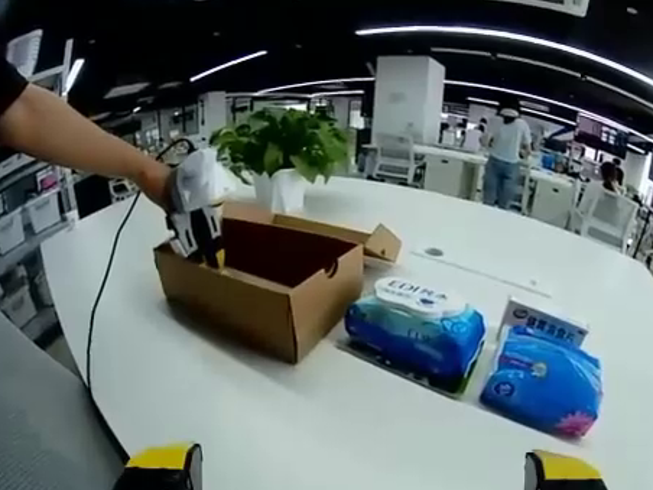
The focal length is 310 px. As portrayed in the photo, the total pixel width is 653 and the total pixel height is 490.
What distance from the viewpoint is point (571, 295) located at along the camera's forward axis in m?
0.44

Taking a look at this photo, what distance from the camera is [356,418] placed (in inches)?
9.79

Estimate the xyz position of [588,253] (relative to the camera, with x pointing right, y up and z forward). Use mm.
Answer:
(762, 21, 660)

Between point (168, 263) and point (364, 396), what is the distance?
1.093 feet

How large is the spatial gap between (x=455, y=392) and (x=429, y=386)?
0.03m

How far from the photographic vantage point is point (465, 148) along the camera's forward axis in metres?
4.78

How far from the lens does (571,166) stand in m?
4.08

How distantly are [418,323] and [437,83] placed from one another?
6.08 meters

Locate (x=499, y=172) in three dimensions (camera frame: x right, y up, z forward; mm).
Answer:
(1534, 739, 2442)

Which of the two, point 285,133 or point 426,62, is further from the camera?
point 426,62

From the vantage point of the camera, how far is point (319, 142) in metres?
0.79

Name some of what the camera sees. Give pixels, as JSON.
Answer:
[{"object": "open shoe box", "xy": [266, 281]}]

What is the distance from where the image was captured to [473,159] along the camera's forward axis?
2.98 m

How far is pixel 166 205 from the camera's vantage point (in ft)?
1.22

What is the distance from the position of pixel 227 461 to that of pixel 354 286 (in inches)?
10.53

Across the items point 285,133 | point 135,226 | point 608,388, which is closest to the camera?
point 608,388

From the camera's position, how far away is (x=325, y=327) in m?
0.36

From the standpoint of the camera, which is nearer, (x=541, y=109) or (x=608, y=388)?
(x=608, y=388)
